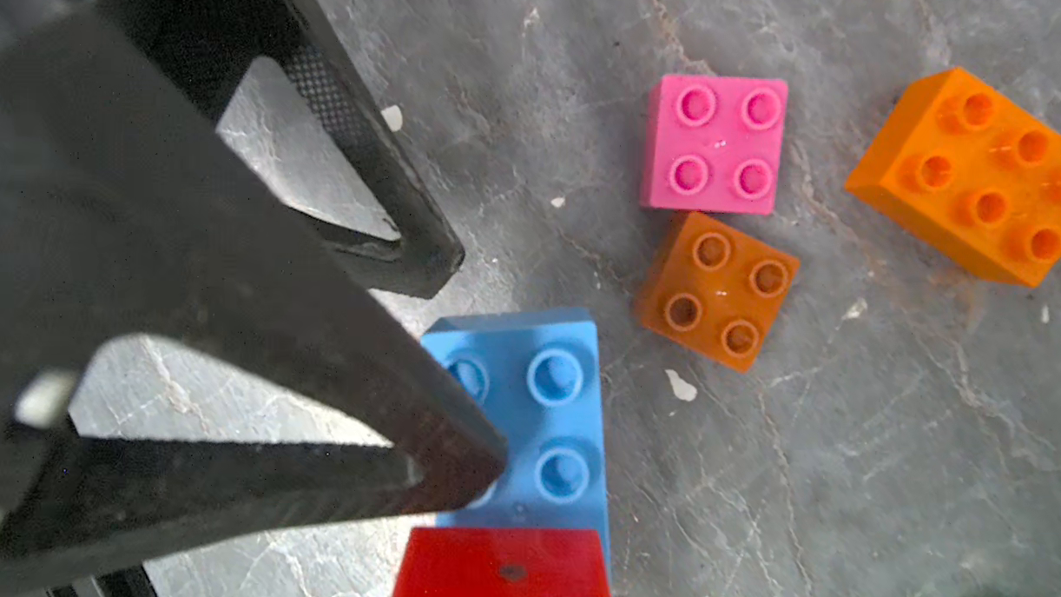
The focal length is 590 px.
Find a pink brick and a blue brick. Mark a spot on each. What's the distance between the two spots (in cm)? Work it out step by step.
Pink brick: pixel (714, 118), depth ≈ 15.0 cm
Blue brick: pixel (523, 361), depth ≈ 10.3 cm
Offset across the image ≈ 7.4 cm
Depth offset = 15.0 - 10.3 = 4.7 cm
Straight-line distance = sqrt(offset across the image^2 + depth offset^2) = sqrt(7.4^2 + 4.7^2) = 8.8 cm
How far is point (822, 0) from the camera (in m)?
0.162
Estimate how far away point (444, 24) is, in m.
0.169
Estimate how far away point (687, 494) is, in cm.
18.2
